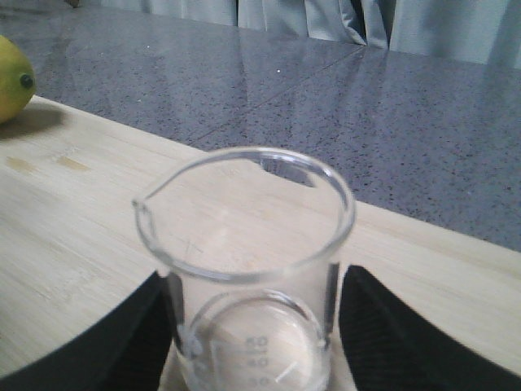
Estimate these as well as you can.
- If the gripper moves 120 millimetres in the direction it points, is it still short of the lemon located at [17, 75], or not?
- Yes
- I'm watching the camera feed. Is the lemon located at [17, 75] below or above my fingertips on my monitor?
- Above
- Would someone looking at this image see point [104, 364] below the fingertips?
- Yes
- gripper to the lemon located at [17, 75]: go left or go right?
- Left
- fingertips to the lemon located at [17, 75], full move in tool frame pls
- 146 millimetres to the left, 49 millimetres up, 153 millimetres forward
